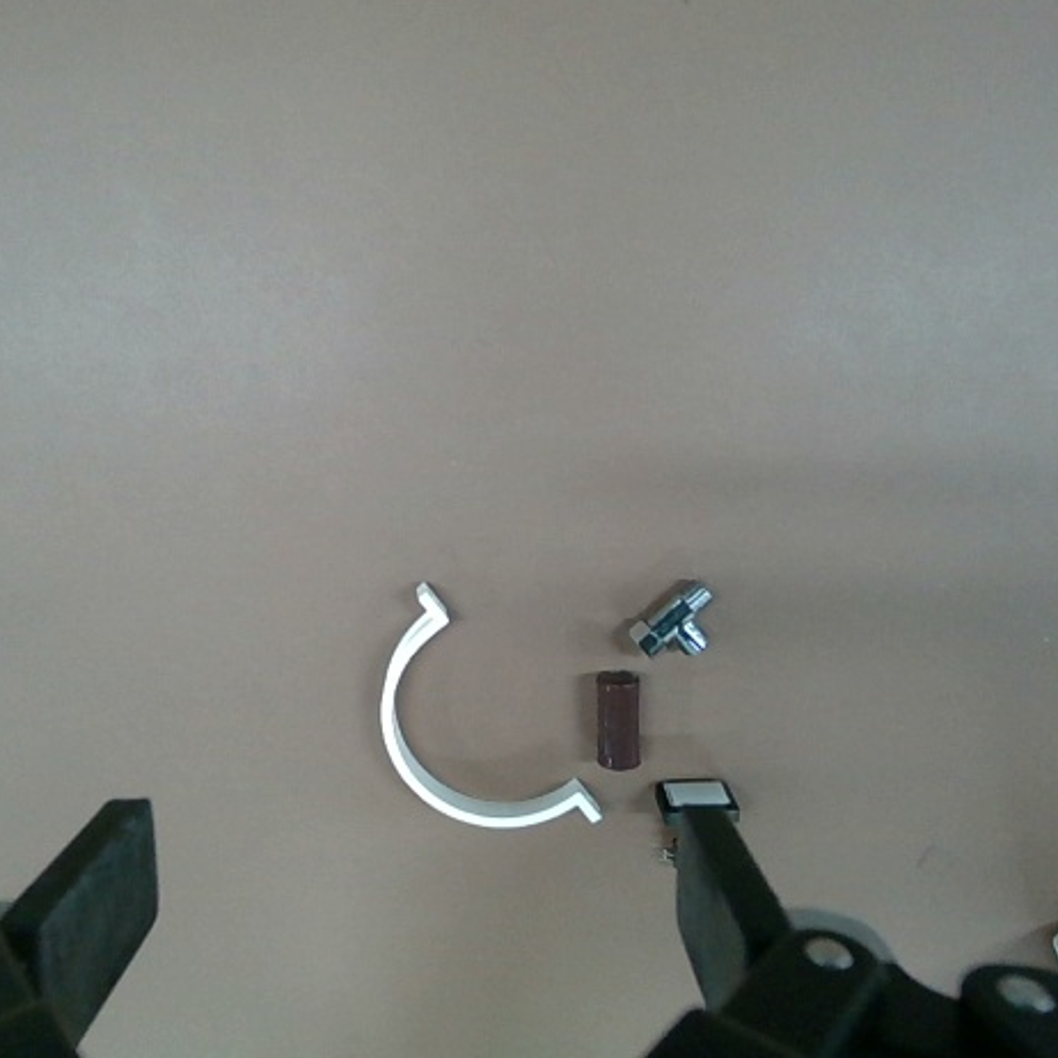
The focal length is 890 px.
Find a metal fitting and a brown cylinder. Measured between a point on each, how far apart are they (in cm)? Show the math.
Metal fitting: at (672, 624), depth ≈ 58.6 cm
Brown cylinder: at (614, 685), depth ≈ 59.1 cm
Difference in the image plane ≈ 5.6 cm
Depth difference = 59.1 - 58.6 = 0.5 cm
Total distance = √(difference in the image plane² + depth difference²) = √(5.6² + 0.5²) = 5.6 cm
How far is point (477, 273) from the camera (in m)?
0.57
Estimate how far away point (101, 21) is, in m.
0.54
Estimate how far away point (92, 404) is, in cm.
57.5
